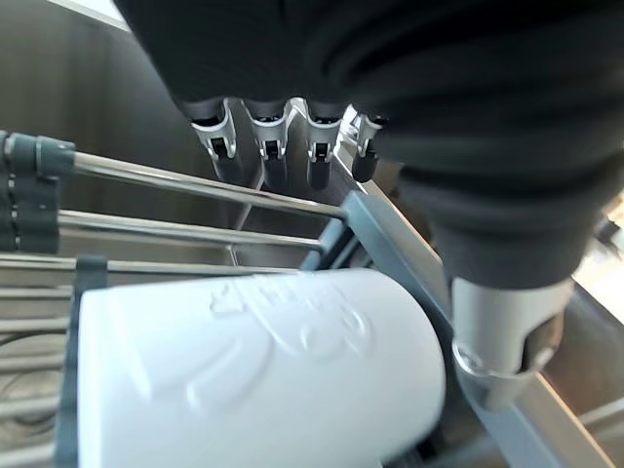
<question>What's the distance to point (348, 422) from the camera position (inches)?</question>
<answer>3.9</answer>
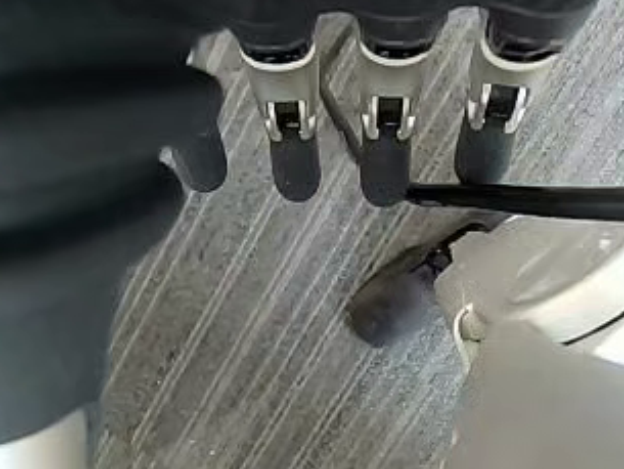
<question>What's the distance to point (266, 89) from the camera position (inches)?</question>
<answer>6.6</answer>
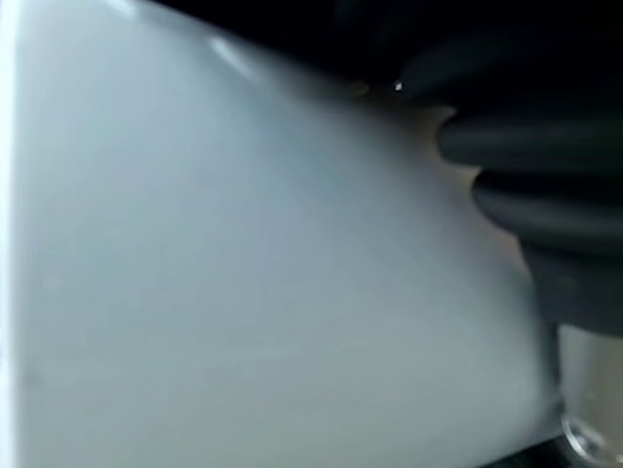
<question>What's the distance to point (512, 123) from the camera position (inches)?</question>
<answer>2.2</answer>
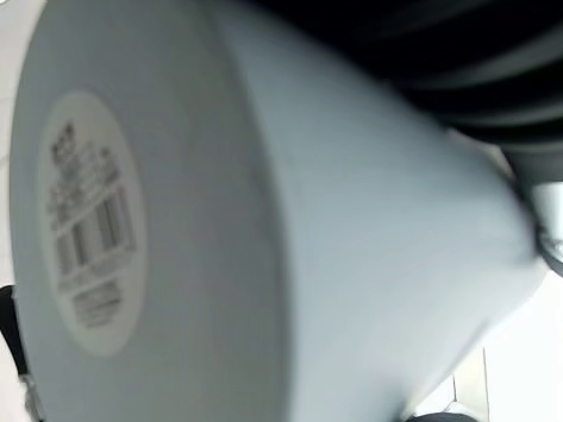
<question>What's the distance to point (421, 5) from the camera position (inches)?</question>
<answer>2.2</answer>
